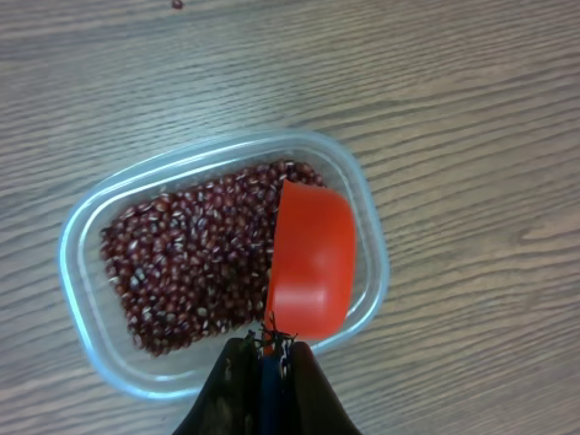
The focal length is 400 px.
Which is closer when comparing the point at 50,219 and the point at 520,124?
the point at 50,219

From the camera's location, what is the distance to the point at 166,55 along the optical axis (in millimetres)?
256

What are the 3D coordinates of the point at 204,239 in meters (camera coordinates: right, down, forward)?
(-0.050, 0.012, 0.231)

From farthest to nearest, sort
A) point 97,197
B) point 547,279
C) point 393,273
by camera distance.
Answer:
1. point 547,279
2. point 393,273
3. point 97,197

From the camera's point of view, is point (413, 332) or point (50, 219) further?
point (413, 332)

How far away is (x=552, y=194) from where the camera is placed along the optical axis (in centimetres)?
30.5

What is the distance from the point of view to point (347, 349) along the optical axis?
28.4 centimetres

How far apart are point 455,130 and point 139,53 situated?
0.224 metres

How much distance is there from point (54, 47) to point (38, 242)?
0.124m

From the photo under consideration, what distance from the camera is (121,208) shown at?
0.210 m

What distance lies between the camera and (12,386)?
0.815ft

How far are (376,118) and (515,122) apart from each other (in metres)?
0.108

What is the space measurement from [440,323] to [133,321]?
0.212 metres

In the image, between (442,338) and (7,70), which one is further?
(442,338)

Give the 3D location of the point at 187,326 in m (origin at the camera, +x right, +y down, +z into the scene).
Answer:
(-0.060, 0.064, 0.232)

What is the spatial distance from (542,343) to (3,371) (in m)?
0.382

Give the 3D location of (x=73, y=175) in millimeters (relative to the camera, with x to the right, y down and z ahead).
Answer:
(-138, -27, 249)

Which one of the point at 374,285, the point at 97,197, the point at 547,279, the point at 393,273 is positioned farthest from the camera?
the point at 547,279

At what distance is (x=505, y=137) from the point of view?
0.297m

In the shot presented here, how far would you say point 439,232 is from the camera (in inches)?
11.48

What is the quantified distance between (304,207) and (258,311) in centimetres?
10.6

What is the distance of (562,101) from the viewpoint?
30.4 cm

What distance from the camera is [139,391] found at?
19.0 cm
